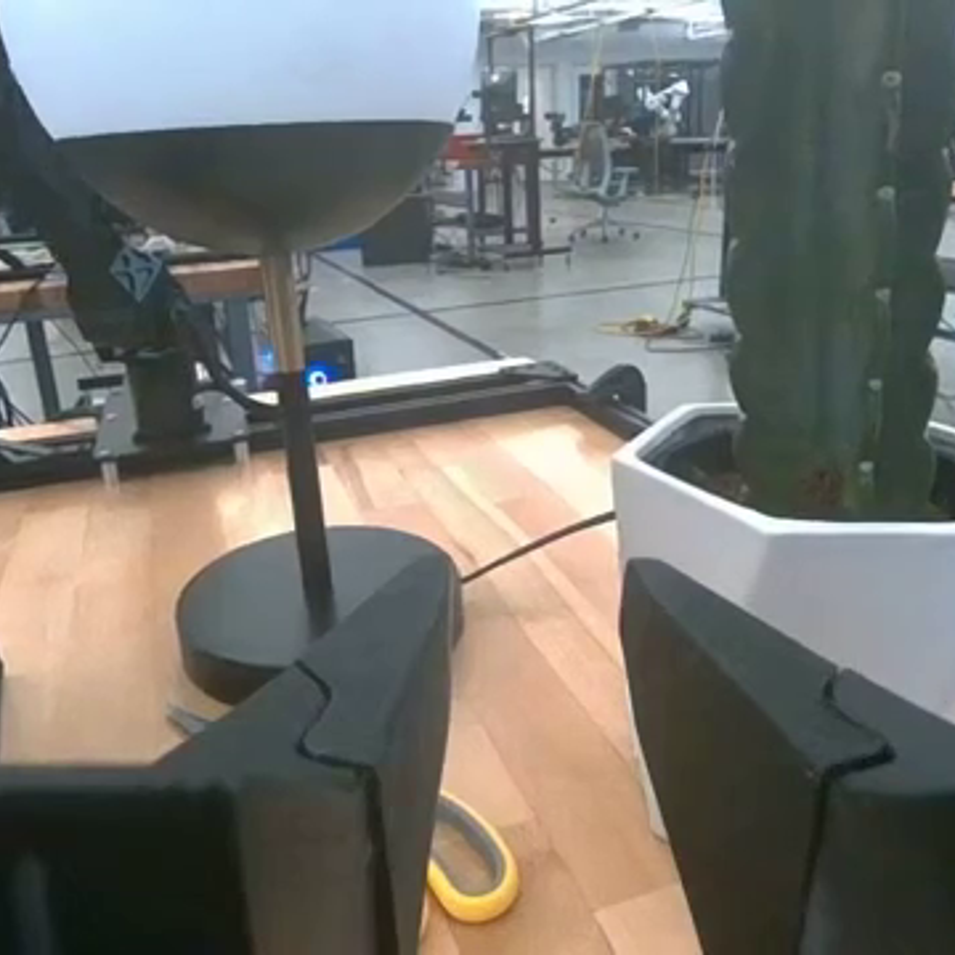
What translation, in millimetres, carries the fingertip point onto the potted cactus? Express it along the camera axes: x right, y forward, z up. [98, 132, 135]
